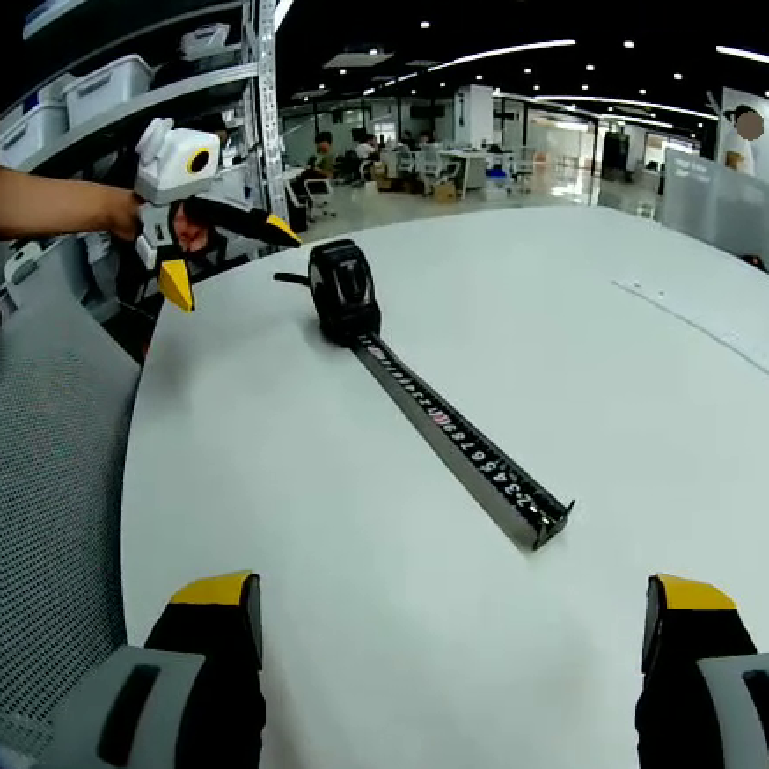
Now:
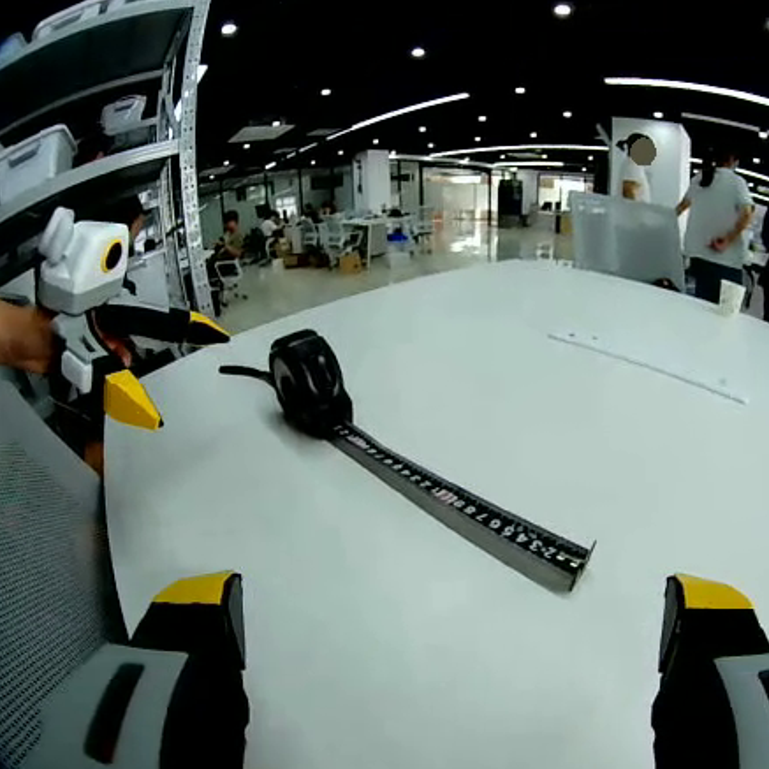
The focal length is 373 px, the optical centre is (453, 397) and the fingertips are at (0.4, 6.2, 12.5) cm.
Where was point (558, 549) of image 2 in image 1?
[534, 499]
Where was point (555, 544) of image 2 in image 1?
[533, 493]
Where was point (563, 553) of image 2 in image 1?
[537, 505]
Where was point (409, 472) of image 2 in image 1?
[413, 388]
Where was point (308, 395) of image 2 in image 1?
[336, 301]
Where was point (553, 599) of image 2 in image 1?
[516, 554]
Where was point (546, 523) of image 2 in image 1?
[531, 469]
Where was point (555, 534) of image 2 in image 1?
[536, 481]
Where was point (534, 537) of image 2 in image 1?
[513, 479]
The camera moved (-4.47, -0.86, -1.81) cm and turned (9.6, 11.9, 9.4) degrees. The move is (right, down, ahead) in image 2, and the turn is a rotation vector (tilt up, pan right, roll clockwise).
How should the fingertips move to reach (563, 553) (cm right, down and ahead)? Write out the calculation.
Same point in image 1: (537, 505)
Lens distortion: too large to triangulate
Depth ~ 19.0 cm
Right of the camera ~ 6.2 cm
Down from the camera ~ 8.7 cm
From the fingertips = (right, down, depth) - fingertips = (6.2, 8.7, 19.0) - (0.4, 6.2, 12.5) = (5.8, 2.5, 6.5) cm
Would the fingertips close on that exact spot? no
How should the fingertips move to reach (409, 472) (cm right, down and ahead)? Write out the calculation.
Same point in image 1: (413, 388)
Lens distortion: small
Corrected for the turn = (413, 388) rotated by (-9.6, -11.9, -9.4) degrees = (335, 466)
Shift in x = 335 - 409 = -74 px
Pixels from centre = 335 - 453 = -118 px
Depth = (focal length * move right - pixels from centre * move ahead) / shift = (373 * (-4.47) - (-118) * (-1.81)) / (-74) = (-1667.31 - 213.58) / (-74) = -1880.89 / (-74) = 25.4 cm
Right of the camera = (x - centre x) * depth / focal length = (409 - 453) * 25.4 / 373 = -3.0 cm
Down from the camera = (y - centre y) * depth / focal length = (472 - 397) * 25.4 / 373 = 5.1 cm
From the fingertips = (right, down, depth) - fingertips = (-3.0, 5.1, 25.4) - (0.4, 6.2, 12.5) = (-3.4, -1.1, 12.9) cm
Would the fingertips close on that exact spot? no
